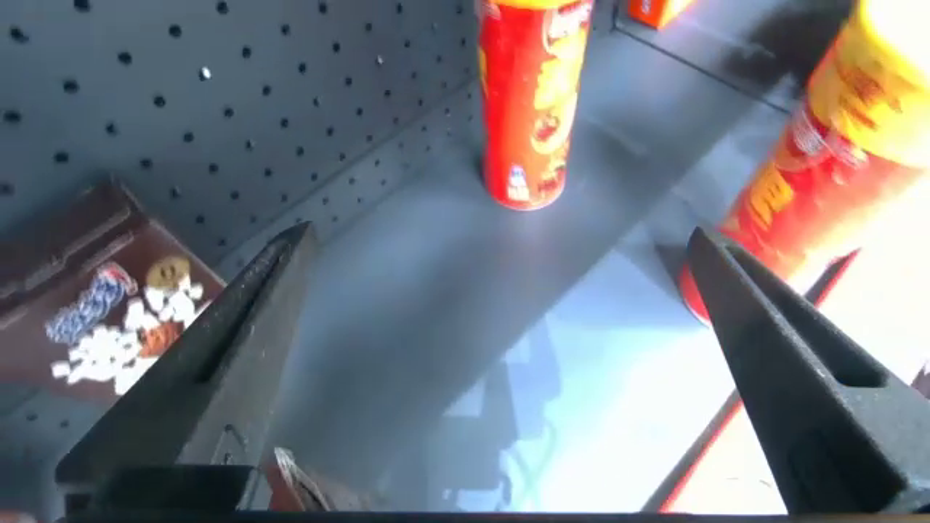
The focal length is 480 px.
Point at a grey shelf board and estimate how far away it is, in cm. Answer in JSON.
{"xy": [509, 384], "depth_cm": 32.1}
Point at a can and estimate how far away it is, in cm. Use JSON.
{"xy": [534, 29], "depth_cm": 25.3}
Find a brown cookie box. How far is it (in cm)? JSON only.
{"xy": [102, 231], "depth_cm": 21.5}
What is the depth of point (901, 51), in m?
0.166
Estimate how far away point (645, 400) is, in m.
0.310
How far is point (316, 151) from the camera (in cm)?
32.5
